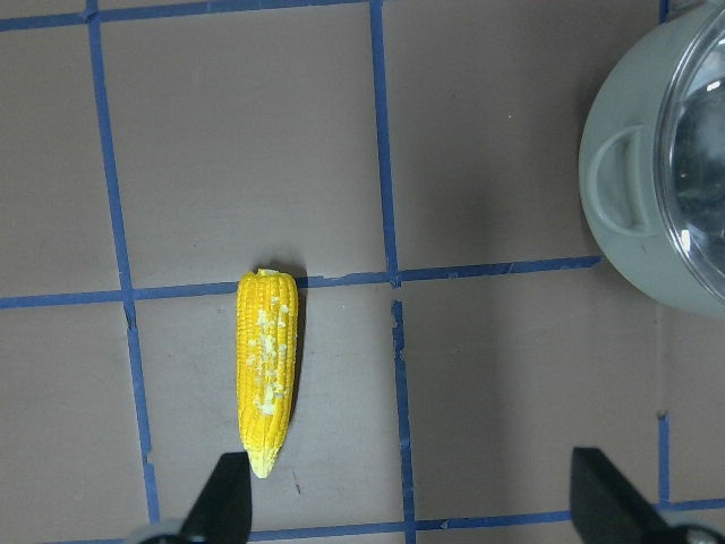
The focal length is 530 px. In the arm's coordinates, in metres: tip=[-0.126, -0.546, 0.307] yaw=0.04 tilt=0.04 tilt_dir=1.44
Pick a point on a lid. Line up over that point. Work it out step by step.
Lid: pixel (691, 146)
Spot straight below the gripper: (380, 313)
Offset right in the image: about 0.247 m
Offset up in the image: about 0.134 m
Image right, in the arm's axes = (cos(yaw), sin(yaw)) = (cos(0.04), sin(0.04)) = (0.999, 0.040)
Image up, in the arm's axes = (-sin(yaw), cos(yaw)) = (-0.040, 0.999)
Move = offset right * image right + offset up * image up = 0.247 * (0.999, 0.040) + 0.134 * (-0.040, 0.999) = (0.241, 0.144) m
Goal = tip + move = (-0.126, -0.546) + (0.241, 0.144) = (0.115, -0.402) m
Length of the move = sqrt(0.241^2 + 0.144^2) = 0.281 m
Lined up already (within 0.02 m)? 0.281 >= 0.02, so no
